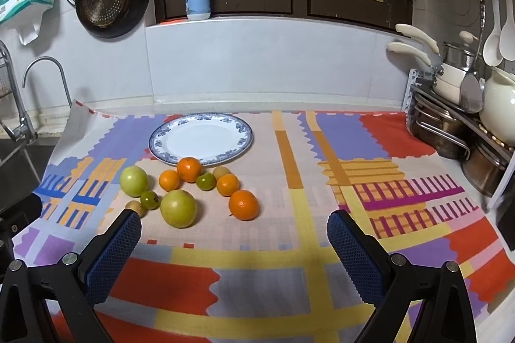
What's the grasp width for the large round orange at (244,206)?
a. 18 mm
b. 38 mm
b. 38 mm
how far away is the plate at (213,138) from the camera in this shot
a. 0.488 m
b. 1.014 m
a. 0.488 m
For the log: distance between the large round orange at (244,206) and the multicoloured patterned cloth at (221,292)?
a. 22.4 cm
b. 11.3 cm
b. 11.3 cm
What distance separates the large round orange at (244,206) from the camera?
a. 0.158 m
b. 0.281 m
b. 0.281 m
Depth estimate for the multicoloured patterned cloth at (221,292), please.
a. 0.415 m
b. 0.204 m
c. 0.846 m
b. 0.204 m
